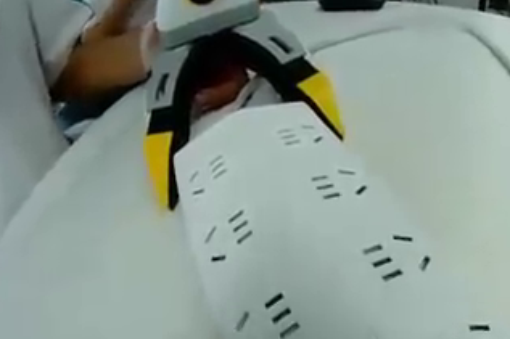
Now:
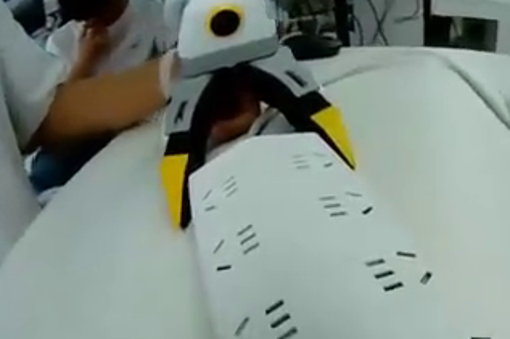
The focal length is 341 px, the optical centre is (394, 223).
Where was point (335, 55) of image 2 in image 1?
[377, 9]
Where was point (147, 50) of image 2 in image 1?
out of view
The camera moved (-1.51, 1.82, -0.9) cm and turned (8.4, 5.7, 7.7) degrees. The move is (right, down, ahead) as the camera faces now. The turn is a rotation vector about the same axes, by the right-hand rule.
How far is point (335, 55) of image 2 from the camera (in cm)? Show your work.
In image 1: (377, 9)
Lens distortion: too large to triangulate
Depth by eye ~ 46.4 cm
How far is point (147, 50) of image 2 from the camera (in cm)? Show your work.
In image 1: out of view, so can't triangulate
Depth by eye ~ 75.4 cm
